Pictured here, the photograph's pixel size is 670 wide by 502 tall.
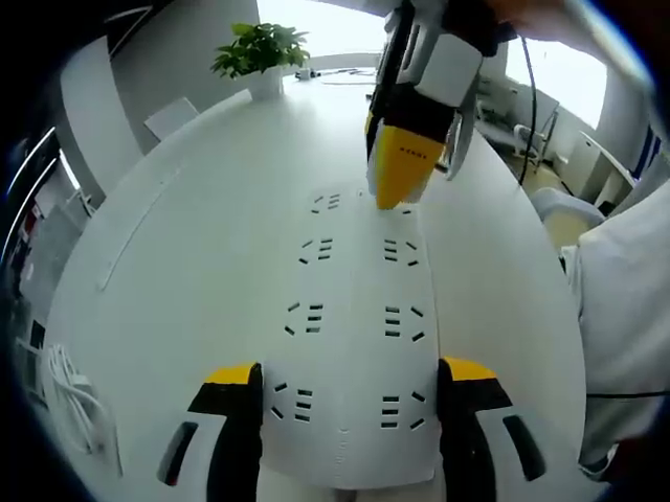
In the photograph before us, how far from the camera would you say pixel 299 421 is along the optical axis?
0.084 meters

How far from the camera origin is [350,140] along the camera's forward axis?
291mm

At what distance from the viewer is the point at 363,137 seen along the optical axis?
29.5 centimetres

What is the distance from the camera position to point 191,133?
0.544 m

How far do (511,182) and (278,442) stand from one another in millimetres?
344

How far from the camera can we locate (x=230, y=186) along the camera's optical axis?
0.252 metres

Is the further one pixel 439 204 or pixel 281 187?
pixel 281 187

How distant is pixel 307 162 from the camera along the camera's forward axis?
0.855 ft

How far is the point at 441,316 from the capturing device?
13.4 cm

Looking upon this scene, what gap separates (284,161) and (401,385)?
11.25 inches

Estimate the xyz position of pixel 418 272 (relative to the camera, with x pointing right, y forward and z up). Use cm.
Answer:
(4.7, 13.8, -0.7)

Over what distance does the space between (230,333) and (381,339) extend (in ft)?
0.349

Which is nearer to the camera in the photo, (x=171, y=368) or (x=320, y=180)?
(x=171, y=368)

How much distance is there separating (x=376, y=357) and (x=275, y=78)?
896mm

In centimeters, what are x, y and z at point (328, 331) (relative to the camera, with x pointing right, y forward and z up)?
(-0.8, 10.9, -3.5)

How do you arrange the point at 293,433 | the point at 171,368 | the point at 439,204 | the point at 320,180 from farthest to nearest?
the point at 320,180 > the point at 439,204 > the point at 171,368 > the point at 293,433

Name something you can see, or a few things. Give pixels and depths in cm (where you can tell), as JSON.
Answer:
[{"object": "potted plant", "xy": [263, 47]}, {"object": "white power strip", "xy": [351, 303], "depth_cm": 11.7}, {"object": "white desk", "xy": [199, 241], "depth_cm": 19.9}, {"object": "coiled white cable", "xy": [67, 391]}]

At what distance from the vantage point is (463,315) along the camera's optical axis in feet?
0.435
